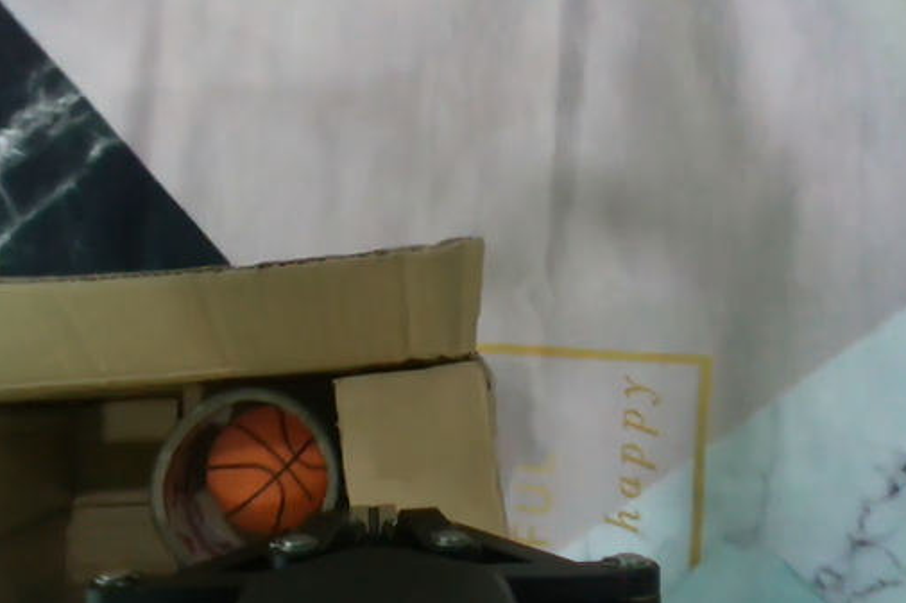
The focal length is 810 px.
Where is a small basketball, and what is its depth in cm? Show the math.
Pixel: (265, 482)
Edges: (217, 503), (315, 441)
Apparent size = √((315 − 217)² + (503 − 441)²) = 116 px
Real size ≈ 5.3 cm
Depth = focal length × real size ÷ apparent size = 810 × 5.3 ÷ 116 = 37.0 cm
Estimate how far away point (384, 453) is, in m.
0.281
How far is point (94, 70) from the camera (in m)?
0.442
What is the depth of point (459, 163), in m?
0.433
